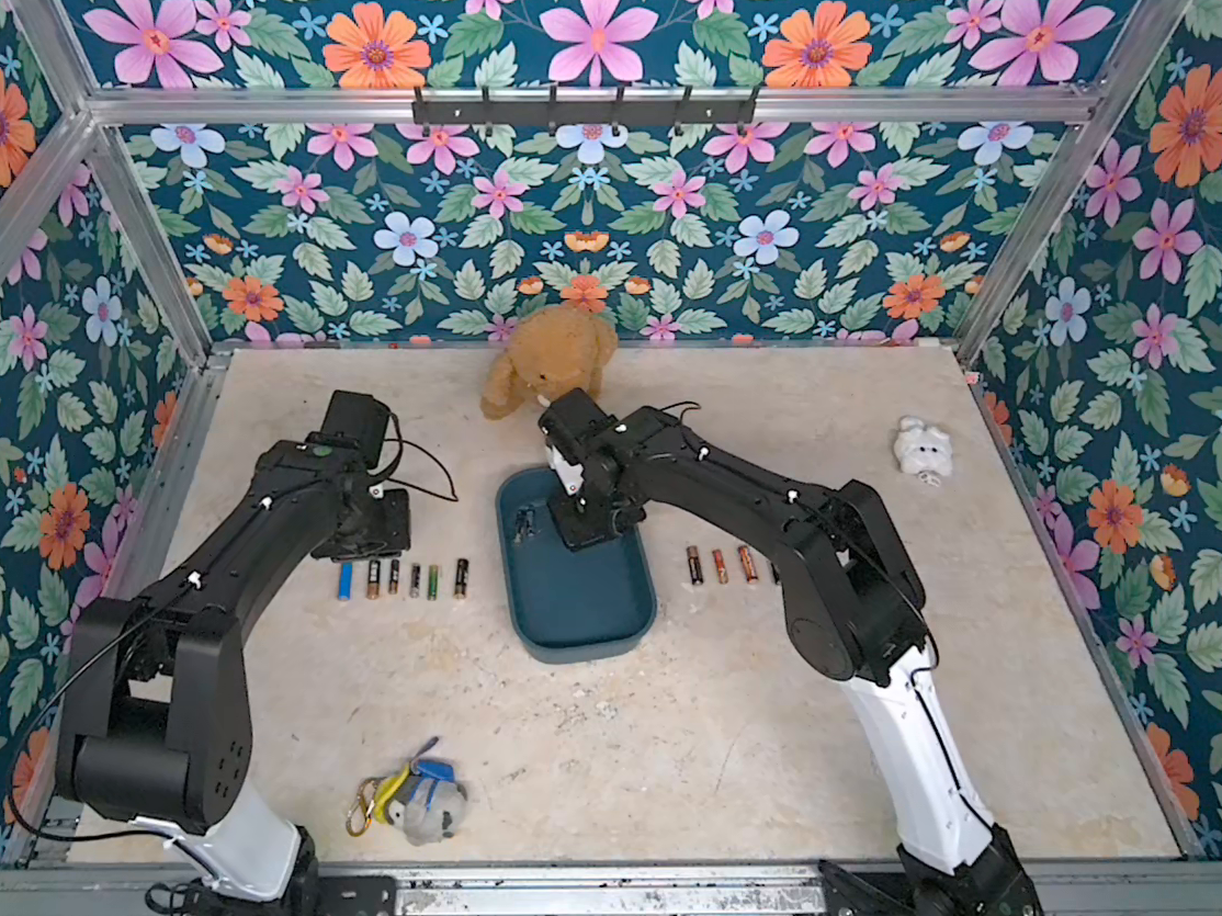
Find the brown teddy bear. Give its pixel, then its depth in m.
(547, 347), 0.982 m
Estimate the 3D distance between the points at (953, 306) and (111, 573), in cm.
125.3
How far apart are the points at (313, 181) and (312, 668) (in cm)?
61.1
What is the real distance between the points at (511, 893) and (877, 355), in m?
0.904
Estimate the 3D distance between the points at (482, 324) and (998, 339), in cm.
77.6
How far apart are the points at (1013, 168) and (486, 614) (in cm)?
88.0
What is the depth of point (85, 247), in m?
0.998
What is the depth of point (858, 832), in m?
0.809
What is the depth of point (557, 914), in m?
0.766
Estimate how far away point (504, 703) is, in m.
0.889
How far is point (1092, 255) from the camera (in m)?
1.000
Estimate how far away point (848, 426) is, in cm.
114.3
